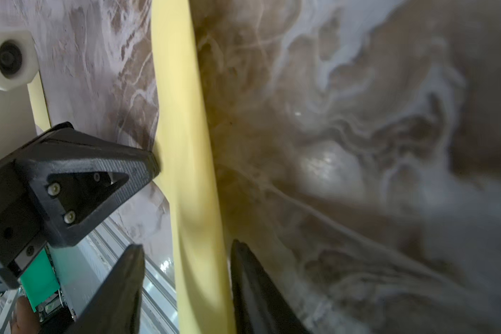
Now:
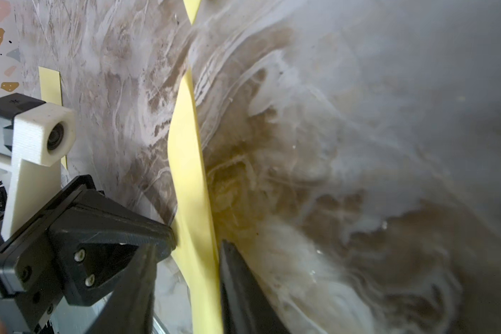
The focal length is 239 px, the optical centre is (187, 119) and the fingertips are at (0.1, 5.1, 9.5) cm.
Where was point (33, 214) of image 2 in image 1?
[5, 155]
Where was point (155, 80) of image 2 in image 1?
out of view
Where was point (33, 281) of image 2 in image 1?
out of view
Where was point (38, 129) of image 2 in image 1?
out of view
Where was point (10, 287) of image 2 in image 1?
out of view
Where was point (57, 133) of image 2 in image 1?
[12, 56]
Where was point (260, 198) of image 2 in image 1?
[230, 79]
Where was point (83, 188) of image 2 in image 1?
[58, 130]
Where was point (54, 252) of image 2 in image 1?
[25, 186]
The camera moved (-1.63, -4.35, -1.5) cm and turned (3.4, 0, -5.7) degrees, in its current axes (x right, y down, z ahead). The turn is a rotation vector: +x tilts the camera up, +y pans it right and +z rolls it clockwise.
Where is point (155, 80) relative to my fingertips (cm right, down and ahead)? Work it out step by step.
In image 1: out of view, so can't triangulate
Depth ≈ 16.9 cm
Right of the camera ≈ -2.3 cm
Down from the camera ≈ -2.5 cm
From the fingertips = (right, down, depth) - fingertips = (-2.3, -2.5, 16.9) - (0.1, 5.1, 9.5) = (-2.4, -7.6, 7.4) cm
Between the fingers? no
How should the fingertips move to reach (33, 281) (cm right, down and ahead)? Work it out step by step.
In image 1: out of view, so can't triangulate
Depth ≈ 14.7 cm
Right of the camera ≈ -9.5 cm
Down from the camera ≈ 9.3 cm
From the fingertips = (right, down, depth) - fingertips = (-9.5, 9.3, 14.7) - (0.1, 5.1, 9.5) = (-9.6, 4.2, 5.2) cm
Between the fingers? no
